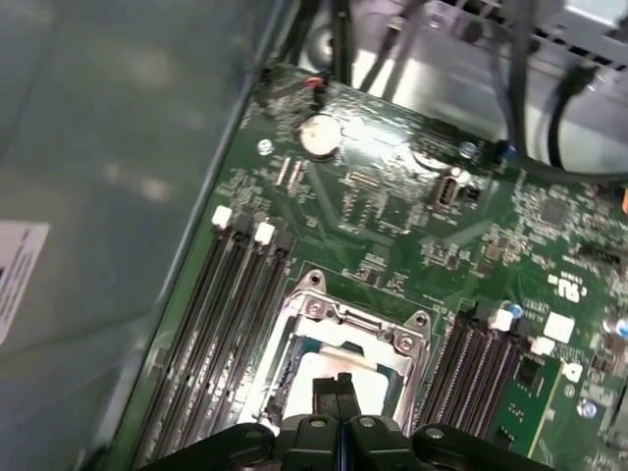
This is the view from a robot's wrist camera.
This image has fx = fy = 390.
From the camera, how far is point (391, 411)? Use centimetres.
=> Estimated at 18.7 cm.
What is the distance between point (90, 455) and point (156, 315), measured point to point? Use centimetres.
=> Somewhere around 7.1 cm.
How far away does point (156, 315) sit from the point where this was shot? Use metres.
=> 0.184 m from the camera.
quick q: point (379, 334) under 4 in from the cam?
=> No
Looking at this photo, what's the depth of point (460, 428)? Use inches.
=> 7.3 in, roughly.
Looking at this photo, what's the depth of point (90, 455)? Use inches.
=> Looks like 7.0 in.
